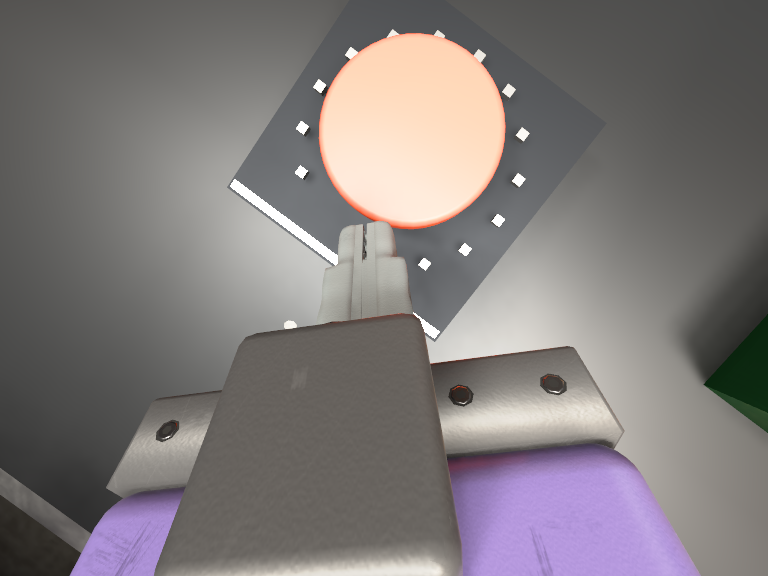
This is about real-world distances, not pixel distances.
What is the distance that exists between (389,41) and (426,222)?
9.4 cm

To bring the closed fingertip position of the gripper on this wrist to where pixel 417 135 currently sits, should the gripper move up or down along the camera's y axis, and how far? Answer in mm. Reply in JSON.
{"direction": "up", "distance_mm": 63}

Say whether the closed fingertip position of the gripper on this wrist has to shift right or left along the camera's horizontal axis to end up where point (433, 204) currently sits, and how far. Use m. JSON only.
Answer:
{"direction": "right", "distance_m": 0.033}

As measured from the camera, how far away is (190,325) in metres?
0.318

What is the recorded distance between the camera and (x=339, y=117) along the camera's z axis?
183mm

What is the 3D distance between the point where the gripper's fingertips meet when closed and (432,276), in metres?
0.089

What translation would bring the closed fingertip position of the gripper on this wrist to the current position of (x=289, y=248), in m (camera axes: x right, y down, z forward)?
(-0.078, -0.018, 0.148)

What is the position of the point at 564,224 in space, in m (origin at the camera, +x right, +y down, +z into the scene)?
(0.152, -0.054, 0.290)

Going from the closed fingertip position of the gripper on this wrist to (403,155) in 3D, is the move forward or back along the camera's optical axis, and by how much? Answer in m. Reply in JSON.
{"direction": "forward", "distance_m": 0.026}

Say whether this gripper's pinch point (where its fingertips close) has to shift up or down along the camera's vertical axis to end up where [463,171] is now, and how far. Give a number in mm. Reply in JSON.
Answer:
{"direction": "up", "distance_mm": 44}

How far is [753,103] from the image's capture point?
272mm

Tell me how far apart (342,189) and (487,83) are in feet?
0.303

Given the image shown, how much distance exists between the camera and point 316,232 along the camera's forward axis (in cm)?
23.8

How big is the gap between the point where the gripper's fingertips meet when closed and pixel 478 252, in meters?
0.103

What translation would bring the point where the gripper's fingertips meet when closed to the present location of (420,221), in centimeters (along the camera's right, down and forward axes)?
(2.6, -1.8, 2.9)

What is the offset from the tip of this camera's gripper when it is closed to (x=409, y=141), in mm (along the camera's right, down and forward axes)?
(20, -60, 25)

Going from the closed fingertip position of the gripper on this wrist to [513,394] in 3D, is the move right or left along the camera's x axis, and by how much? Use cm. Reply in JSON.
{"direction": "right", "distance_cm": 3.1}

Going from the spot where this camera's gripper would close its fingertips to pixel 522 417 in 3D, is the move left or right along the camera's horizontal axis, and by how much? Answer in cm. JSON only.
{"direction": "right", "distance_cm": 3.1}

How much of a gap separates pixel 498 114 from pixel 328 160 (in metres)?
0.092

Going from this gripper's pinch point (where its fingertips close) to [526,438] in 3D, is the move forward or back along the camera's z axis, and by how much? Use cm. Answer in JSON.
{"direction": "back", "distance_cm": 9.8}
